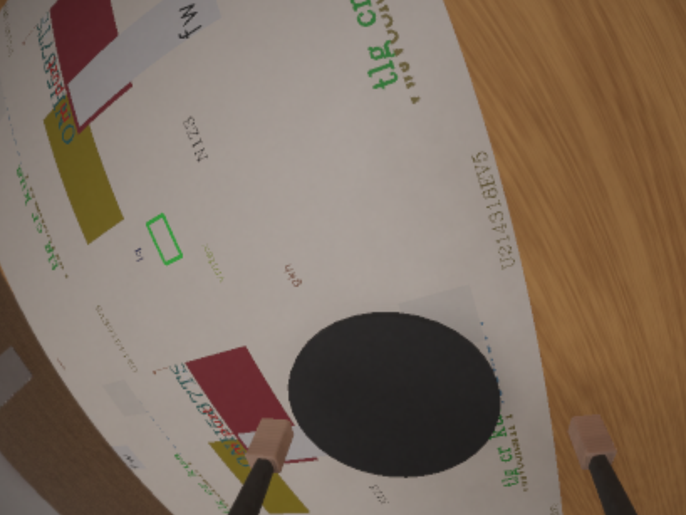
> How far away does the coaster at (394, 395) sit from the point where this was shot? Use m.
Approx. 0.16 m.
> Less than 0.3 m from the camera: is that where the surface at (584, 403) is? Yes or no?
Yes.
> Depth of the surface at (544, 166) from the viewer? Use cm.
Approx. 12 cm.
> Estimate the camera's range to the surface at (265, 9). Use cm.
Approx. 12 cm.
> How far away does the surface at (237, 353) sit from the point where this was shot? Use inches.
Approx. 7 in.
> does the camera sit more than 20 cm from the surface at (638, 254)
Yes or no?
No.
